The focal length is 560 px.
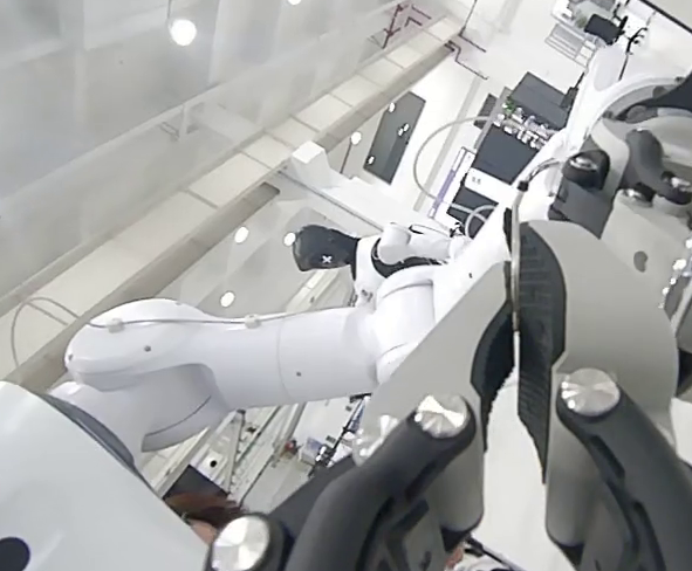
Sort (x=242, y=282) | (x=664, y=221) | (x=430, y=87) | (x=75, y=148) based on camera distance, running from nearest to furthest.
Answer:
1. (x=664, y=221)
2. (x=75, y=148)
3. (x=242, y=282)
4. (x=430, y=87)

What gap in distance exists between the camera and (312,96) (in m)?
5.743

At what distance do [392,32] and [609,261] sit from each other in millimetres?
6402

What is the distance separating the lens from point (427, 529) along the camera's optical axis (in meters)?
0.084

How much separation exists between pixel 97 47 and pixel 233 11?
110.7cm

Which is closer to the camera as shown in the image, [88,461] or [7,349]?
[88,461]

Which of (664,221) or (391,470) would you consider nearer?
(391,470)

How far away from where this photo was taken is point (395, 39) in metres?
5.883

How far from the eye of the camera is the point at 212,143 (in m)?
5.071

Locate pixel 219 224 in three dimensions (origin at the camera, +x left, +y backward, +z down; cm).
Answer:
(100.5, -502.9, -52.1)

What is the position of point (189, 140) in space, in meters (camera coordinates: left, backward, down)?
(1.213, -4.836, -1.164)

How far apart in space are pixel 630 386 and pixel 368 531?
1.83 inches

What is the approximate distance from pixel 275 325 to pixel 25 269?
4.241 m

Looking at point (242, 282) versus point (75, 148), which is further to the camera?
point (242, 282)

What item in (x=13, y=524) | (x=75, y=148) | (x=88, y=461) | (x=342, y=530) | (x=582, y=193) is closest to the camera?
(x=342, y=530)

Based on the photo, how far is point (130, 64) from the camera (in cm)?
399.1

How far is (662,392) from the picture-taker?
0.083 metres

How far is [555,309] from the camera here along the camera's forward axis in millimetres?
96

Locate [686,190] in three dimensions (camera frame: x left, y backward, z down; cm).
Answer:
(-10.0, -14.7, -2.8)

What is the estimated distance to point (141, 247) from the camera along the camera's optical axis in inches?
183.46

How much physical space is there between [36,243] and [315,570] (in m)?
4.667

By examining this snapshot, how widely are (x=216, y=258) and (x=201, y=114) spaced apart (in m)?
1.175

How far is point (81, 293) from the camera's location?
14.460ft
